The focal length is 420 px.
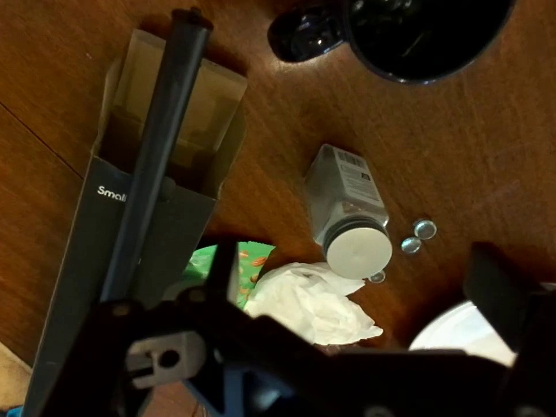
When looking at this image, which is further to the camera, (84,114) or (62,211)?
(62,211)

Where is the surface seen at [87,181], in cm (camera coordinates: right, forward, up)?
(-12.6, 27.9, 1.8)

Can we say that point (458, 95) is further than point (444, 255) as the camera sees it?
No

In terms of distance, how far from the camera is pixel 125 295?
12.30 inches

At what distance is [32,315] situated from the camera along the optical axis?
0.447 metres

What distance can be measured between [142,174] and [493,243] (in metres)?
0.342

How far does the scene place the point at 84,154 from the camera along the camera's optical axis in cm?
34.1

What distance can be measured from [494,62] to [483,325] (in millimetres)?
295

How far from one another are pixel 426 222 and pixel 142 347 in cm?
33.6

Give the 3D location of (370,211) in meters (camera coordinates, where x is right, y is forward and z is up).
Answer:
(0.061, 0.281, -0.002)

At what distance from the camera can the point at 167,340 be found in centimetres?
11.2

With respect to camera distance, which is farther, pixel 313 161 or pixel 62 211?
pixel 62 211

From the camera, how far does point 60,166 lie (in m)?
0.346

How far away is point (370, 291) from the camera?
1.477 ft

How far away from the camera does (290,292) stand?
0.414m

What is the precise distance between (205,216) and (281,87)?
11.1 cm

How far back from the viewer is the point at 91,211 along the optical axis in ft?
0.956
